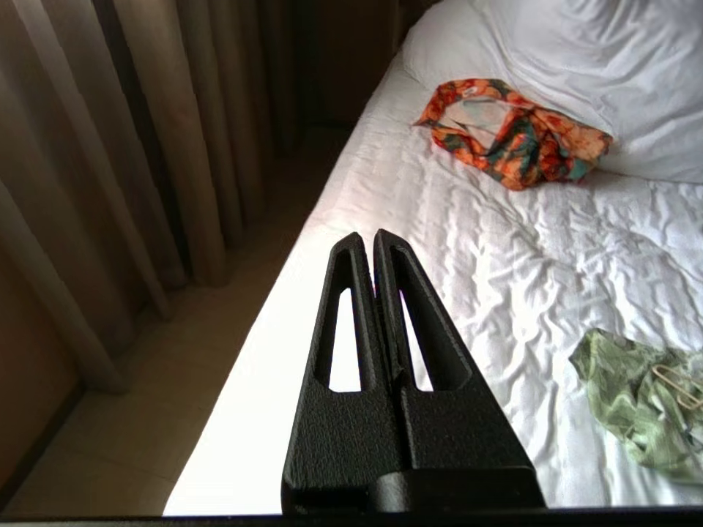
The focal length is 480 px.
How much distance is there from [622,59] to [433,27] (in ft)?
1.71

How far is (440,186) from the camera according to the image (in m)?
1.09

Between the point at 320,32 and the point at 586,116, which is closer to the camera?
the point at 586,116

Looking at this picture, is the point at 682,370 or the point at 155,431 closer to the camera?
the point at 682,370

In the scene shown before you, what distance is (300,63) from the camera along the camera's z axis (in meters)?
2.15

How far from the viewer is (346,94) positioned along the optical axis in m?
2.27

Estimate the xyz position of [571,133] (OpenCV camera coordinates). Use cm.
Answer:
(48.4, -28.7, 107.3)

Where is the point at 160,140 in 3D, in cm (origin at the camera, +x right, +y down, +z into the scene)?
(-47.3, -30.4, 114.3)

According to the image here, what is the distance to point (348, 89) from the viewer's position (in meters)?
2.25

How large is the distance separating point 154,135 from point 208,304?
65.1cm

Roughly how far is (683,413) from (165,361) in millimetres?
1298

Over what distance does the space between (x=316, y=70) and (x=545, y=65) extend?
1300 mm

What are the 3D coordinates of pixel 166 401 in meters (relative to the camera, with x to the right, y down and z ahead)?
(-0.539, 0.401, 1.336)

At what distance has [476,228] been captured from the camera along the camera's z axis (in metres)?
0.99

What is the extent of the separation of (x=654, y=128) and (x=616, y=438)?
72.4cm

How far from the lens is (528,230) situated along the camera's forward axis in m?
1.00

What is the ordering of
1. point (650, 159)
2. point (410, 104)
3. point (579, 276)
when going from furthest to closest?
point (410, 104)
point (650, 159)
point (579, 276)

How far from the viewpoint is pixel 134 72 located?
3.356 ft

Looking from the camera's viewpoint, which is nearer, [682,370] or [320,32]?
[682,370]

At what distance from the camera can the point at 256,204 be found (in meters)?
1.85

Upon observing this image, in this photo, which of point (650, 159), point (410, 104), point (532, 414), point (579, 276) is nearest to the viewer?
point (532, 414)

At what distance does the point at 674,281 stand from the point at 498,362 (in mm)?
398

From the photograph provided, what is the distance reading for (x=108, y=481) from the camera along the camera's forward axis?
1165 millimetres
